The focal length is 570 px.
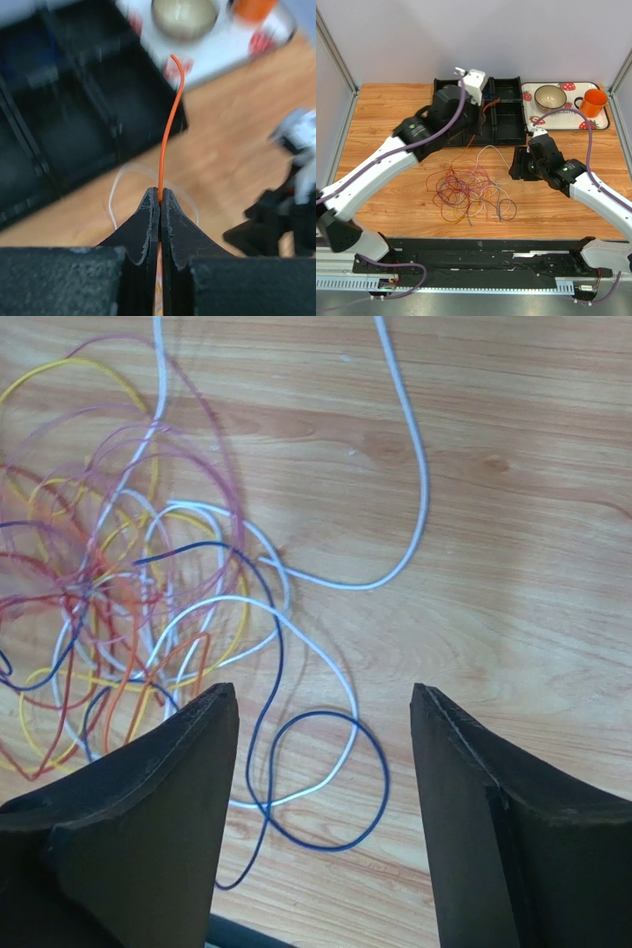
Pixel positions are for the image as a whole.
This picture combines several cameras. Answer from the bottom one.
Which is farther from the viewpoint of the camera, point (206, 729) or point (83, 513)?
point (83, 513)

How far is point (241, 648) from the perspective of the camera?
0.29 meters

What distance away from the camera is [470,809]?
0.09m

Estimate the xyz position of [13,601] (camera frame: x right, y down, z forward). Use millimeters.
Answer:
(-176, -18, 330)

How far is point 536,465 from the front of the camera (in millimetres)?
230

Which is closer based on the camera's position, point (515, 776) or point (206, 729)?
point (515, 776)

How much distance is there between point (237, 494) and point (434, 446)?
0.312 feet

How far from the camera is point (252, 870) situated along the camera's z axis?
12.06 inches

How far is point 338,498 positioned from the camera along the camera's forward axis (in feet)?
0.85

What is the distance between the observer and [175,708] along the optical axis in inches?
12.03

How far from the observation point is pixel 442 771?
10.6cm

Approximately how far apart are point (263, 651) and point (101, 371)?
165 mm

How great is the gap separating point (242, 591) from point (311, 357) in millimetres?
112

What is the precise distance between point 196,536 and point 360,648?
0.10 meters

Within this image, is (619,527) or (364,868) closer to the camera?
(619,527)

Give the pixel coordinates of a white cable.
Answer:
[424, 476]

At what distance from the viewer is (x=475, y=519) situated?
0.24 meters

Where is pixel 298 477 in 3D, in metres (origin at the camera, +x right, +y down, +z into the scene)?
(-0.008, -0.072, 0.263)
